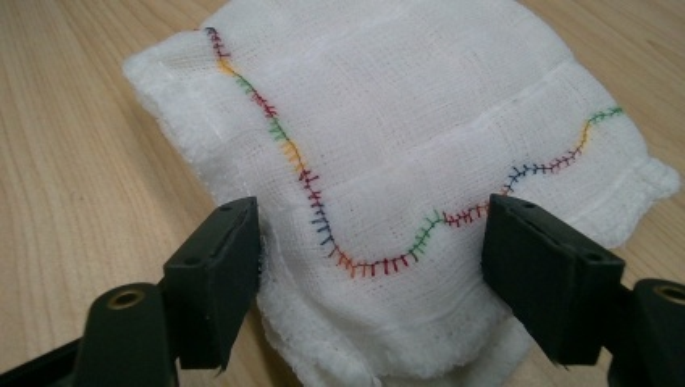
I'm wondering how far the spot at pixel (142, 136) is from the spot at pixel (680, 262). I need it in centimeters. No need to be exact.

19cm

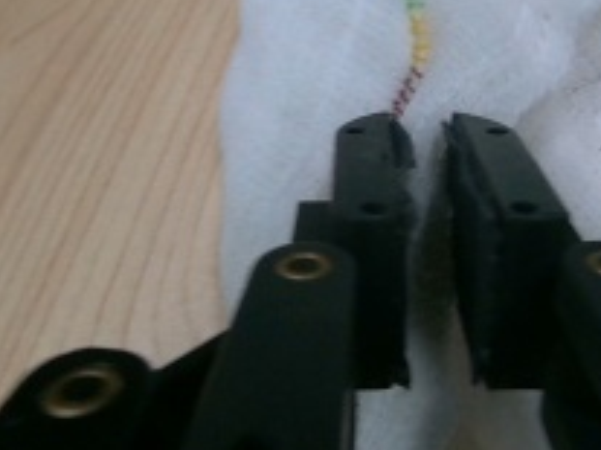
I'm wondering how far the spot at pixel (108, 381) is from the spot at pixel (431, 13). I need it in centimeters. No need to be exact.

10cm

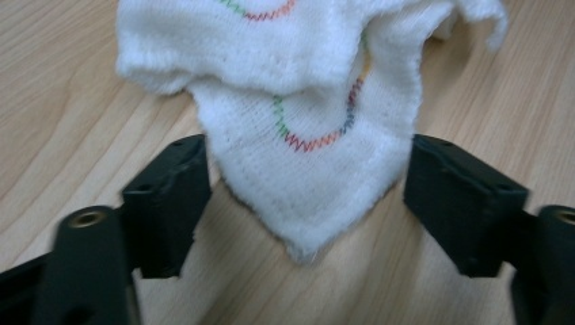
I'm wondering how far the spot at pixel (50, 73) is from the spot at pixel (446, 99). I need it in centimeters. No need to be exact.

17cm

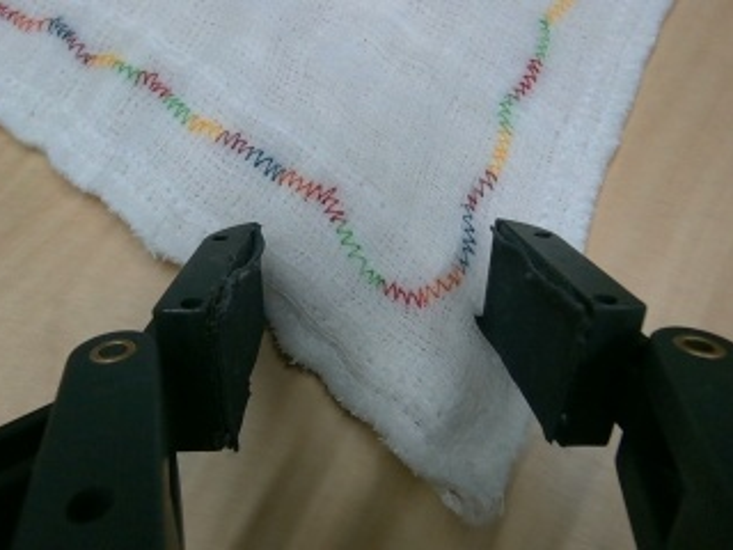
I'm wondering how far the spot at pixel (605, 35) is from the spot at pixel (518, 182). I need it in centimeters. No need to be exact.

6cm

